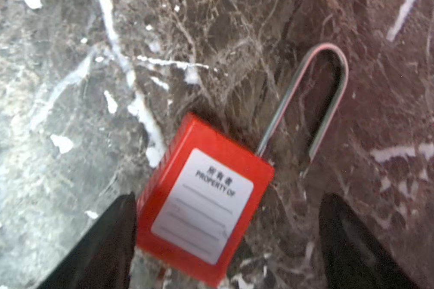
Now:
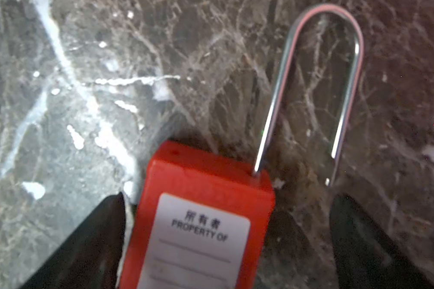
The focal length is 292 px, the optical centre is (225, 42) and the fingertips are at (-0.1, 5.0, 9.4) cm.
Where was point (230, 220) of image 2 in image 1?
[239, 181]
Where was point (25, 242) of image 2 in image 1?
[43, 192]
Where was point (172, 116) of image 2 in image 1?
[196, 98]
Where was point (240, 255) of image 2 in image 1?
[241, 210]
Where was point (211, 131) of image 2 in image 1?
[226, 115]
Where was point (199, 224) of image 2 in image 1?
[216, 179]
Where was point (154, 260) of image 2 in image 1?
[175, 200]
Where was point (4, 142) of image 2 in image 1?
[40, 96]
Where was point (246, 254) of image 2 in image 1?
[244, 209]
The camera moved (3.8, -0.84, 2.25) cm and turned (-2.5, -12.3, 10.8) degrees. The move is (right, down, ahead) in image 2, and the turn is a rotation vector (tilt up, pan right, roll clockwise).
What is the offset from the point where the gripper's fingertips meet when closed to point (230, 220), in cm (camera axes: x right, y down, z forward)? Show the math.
Match in image 1: (239, 181)
Lens distortion: small
Without the rotation = (239, 181) rotated by (2.5, 12.3, -10.8) degrees = (328, 160)
Parallax in x = 328 - 230 = 98 px
Pixels from centre = 328 - 225 = 103 px
Depth = (focal length * move right - pixels from centre * move ahead) / parallax = (292 * 3.8 - 103 * 2.25) / 98 = (1109.6 - 231.75) / 98 = 877.85 / 98 = 9.0 cm
Right of the camera: about 0.2 cm
Down from the camera: about 5.1 cm
Offset = (right, down, depth) - fingertips = (0.2, 5.1, 9.0) - (-0.1, 5.0, 9.4) = (0.3, 0.1, -0.4) cm
Would the fingertips close on that exact spot? yes
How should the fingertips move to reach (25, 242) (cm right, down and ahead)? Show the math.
Match in image 1: (43, 192)
Lens distortion: small
Without the rotation = (43, 192) rotated by (2.5, 12.3, -10.8) degrees = (149, 186)
Parallax in x = 149 - 25 = 124 px
Pixels from centre = 149 - 225 = -76 px
Depth = (focal length * move right - pixels from centre * move ahead) / parallax = (292 * 3.8 - (-76) * 2.25) / 124 = (1109.6 - (-171)) / 124 = 1280.6 / 124 = 10.3 cm
Right of the camera: about -7.1 cm
Down from the camera: about 6.6 cm
Offset = (right, down, depth) - fingertips = (-7.1, 6.6, 10.3) - (-0.1, 5.0, 9.4) = (-7.0, 1.6, 0.9) cm
Would the fingertips close on that exact spot? no
